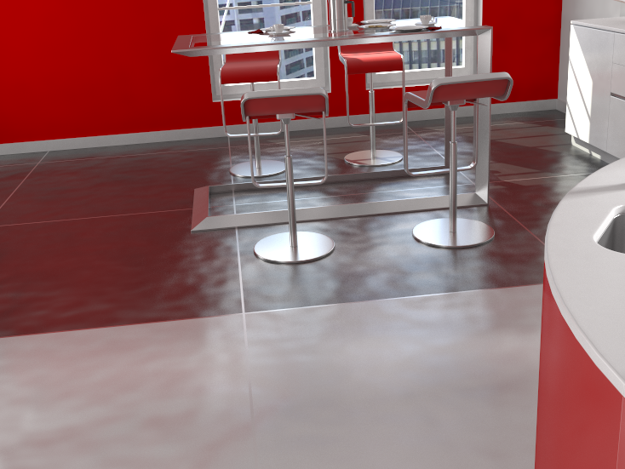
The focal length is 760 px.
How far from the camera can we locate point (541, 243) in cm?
377

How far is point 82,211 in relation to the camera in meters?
4.64

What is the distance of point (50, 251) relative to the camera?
158 inches

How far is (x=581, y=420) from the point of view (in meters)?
1.16

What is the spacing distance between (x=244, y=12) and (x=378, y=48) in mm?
1419

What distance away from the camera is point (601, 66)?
4851 mm

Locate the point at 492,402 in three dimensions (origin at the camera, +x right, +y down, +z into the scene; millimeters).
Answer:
(588, 548, 2518)

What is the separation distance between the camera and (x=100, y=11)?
5.89m

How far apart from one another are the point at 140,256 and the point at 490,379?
1.98 meters

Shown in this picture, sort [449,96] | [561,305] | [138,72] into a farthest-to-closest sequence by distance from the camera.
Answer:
[138,72] > [449,96] > [561,305]

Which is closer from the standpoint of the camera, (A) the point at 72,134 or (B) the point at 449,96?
(B) the point at 449,96

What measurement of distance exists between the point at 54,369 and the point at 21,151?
12.5 ft

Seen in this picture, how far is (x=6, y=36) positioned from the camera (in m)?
5.87

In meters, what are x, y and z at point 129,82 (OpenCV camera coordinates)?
(-1.50, -1.25, 6.11)

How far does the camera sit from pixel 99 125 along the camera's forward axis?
6.20 metres

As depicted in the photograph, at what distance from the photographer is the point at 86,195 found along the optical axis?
4.96m

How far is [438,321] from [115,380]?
127 cm

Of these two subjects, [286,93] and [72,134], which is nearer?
[286,93]

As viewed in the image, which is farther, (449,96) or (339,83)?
(339,83)

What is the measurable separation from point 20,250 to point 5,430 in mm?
1748

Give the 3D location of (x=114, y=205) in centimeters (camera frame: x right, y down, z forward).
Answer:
(-125, -18, 471)

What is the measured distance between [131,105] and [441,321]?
3.97 metres

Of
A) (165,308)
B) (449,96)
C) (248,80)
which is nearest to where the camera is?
(165,308)
